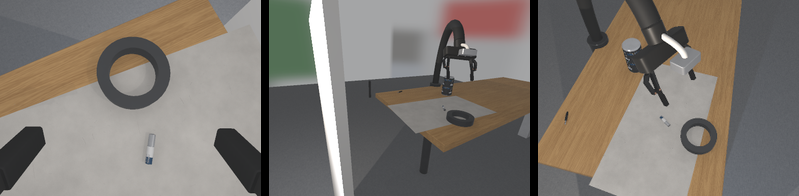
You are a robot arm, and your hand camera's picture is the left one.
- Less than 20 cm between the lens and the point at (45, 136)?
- no
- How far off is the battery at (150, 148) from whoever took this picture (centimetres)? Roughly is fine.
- around 25 cm
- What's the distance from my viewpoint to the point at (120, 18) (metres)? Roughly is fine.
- around 1.29 m
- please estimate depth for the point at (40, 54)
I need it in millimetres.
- around 1206 mm
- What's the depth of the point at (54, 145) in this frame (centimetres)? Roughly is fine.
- around 25 cm
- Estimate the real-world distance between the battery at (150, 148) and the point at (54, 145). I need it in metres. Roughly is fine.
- around 0.15 m
